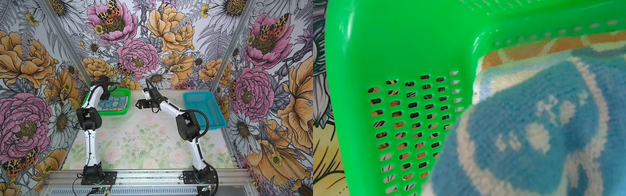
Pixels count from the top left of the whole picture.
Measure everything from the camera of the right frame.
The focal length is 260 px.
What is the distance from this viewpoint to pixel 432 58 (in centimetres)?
21.4

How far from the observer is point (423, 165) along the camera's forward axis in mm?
221

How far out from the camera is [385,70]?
198 mm

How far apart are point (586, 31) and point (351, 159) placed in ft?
0.559

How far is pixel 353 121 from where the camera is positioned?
193 mm

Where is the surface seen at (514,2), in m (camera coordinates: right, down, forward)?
(0.031, -0.059, 0.175)

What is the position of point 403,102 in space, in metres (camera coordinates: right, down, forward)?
(-0.044, 0.003, 0.209)

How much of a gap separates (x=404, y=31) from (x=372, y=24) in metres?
0.019

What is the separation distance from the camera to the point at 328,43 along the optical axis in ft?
0.611

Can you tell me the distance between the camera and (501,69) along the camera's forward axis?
0.167 metres

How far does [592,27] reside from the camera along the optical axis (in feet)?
0.515

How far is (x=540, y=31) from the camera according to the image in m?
0.183

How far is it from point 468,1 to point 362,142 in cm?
11.0

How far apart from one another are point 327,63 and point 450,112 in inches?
3.38

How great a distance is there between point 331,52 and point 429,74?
61 millimetres

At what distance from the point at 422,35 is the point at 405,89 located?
3.9 cm

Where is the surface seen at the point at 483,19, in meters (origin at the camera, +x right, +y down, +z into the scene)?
(0.012, -0.055, 0.202)

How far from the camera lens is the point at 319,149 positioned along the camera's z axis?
246 mm
